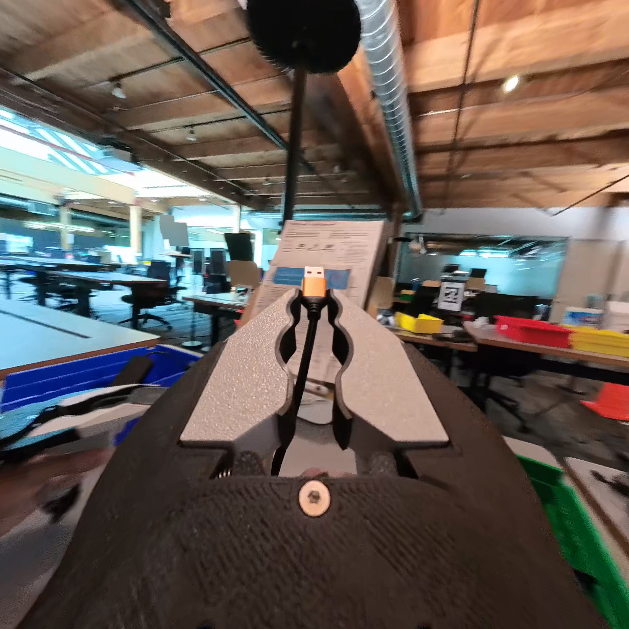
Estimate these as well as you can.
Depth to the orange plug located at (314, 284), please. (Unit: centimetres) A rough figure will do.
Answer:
15 centimetres.
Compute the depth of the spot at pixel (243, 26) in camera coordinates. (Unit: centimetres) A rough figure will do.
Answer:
270 centimetres.
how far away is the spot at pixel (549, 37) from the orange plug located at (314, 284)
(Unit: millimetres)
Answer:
3822 millimetres.
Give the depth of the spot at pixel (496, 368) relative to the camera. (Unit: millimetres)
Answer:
1894 millimetres.
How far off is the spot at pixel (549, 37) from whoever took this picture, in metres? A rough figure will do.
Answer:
2.30 metres.
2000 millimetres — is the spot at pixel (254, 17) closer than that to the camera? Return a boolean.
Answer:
True
